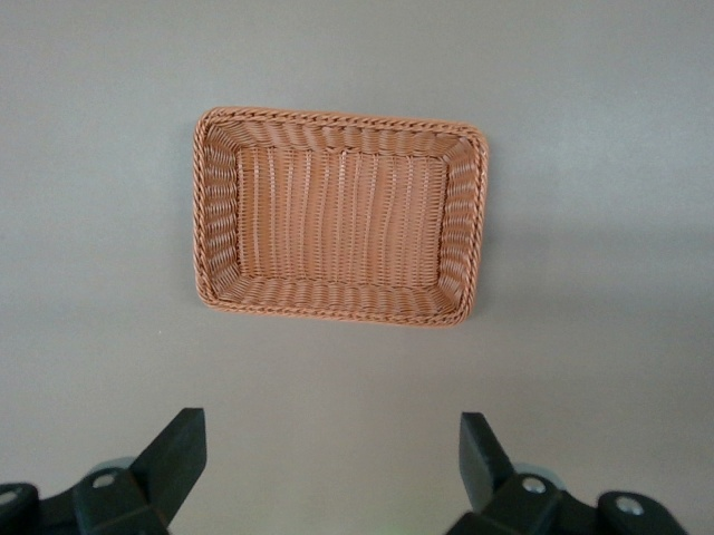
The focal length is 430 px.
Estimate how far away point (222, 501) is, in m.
0.66
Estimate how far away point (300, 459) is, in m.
0.64
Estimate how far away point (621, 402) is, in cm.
61.7
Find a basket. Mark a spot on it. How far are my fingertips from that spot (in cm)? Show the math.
Where the fingertips would meet: pixel (333, 435), depth ≈ 16.4 cm
Basket: pixel (338, 216), depth ≈ 57.4 cm
Forward = object depth − fingertip depth = 57.4 − 16.4 = 41.0 cm
Right of the fingertips ≈ -1.9 cm
Down from the fingertips ≈ -13.6 cm
Distance = √(forward² + right² + down²) = √(41.0² + (-1.9)² + (-13.6)²) = 43.2 cm
